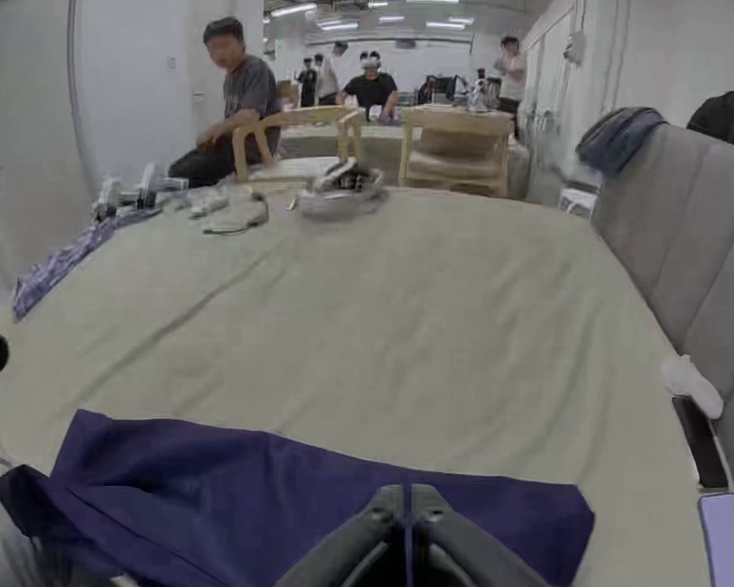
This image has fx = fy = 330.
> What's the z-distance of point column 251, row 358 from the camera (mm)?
427
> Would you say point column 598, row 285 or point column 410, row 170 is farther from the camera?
point column 410, row 170
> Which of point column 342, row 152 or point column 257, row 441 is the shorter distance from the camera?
point column 257, row 441
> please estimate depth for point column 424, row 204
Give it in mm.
902
